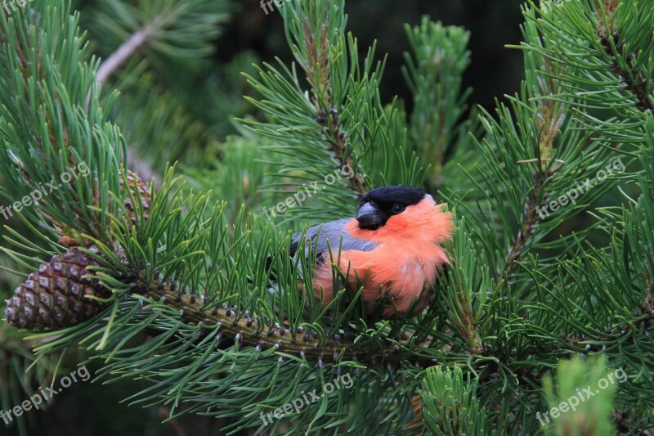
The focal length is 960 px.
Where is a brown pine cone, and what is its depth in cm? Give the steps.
Pixel: (57, 294)
Edges: (7, 321), (97, 264)
Size in the image = √((97 - 7)² + (321 - 264)²) = 107 px
Real size ≈ 4.7 cm
Depth = focal length × real size / size in the image = 960 × 4.7 / 107 = 42.2 cm
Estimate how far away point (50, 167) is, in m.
0.420
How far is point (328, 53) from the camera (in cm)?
52.2
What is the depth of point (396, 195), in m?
0.541
